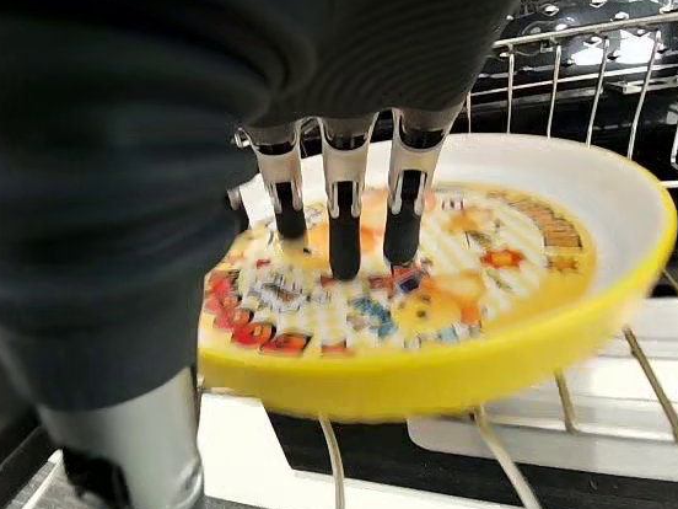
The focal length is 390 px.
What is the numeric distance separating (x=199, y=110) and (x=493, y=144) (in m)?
0.205

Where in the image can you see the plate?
(501,288)

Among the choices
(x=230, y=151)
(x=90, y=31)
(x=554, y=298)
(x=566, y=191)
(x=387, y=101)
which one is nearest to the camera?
(x=90, y=31)

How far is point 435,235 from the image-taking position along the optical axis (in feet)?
0.650

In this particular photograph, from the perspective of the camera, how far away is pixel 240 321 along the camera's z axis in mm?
158

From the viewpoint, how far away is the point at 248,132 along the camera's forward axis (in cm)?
13.3

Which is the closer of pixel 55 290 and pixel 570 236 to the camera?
pixel 55 290

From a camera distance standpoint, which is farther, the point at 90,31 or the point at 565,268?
the point at 565,268

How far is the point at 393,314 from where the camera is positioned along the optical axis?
0.163 metres

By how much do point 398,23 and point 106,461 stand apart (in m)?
0.084

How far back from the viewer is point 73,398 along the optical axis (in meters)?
0.056

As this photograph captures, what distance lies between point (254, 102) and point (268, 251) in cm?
13.8

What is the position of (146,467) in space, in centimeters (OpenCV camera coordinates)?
(-3.2, 3.6, 6.3)

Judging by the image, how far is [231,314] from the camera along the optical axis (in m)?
0.162

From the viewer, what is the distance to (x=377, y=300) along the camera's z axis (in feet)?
0.553

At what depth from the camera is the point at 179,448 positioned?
0.220 feet

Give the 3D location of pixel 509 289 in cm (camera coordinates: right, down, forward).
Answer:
(7.3, 1.5, 17.1)

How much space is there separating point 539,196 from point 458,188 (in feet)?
0.133
